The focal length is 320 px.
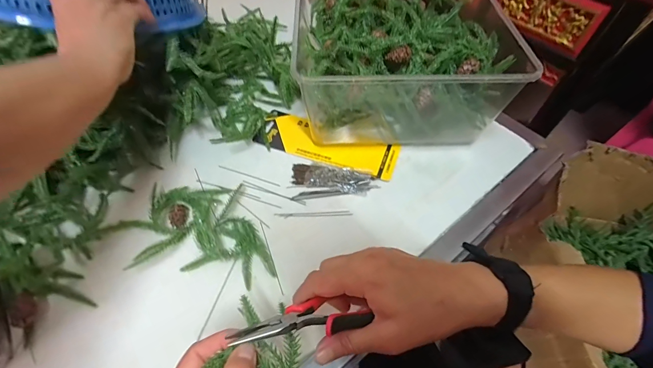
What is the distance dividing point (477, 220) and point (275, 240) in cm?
26.7

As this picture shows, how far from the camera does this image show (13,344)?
337 mm

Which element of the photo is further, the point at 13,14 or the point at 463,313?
the point at 13,14

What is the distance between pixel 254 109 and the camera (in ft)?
1.655

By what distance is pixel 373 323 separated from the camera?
0.237 m

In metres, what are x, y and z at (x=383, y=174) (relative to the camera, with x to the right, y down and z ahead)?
(0.083, -0.014, 0.464)

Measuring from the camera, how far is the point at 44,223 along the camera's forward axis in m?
0.396

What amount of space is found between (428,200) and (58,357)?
469 mm

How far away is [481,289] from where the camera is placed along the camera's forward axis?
0.754ft

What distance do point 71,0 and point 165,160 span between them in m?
0.218

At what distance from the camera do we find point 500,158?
0.500m

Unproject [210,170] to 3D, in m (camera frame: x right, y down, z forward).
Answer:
(-0.173, -0.020, 0.476)

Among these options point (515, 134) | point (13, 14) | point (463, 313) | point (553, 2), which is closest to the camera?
point (463, 313)

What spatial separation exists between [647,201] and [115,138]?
51.41 inches

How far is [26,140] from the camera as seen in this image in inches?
8.50

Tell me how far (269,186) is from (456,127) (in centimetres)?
28.6

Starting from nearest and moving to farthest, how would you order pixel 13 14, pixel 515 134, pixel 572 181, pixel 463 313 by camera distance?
pixel 463 313, pixel 13 14, pixel 515 134, pixel 572 181

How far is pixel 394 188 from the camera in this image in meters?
0.453

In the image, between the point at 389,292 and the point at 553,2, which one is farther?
the point at 553,2

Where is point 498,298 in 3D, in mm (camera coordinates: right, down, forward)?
(122, 81, 227)

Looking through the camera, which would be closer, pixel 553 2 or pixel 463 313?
pixel 463 313

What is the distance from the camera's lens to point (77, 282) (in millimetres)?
377

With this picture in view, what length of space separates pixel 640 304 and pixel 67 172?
0.611m
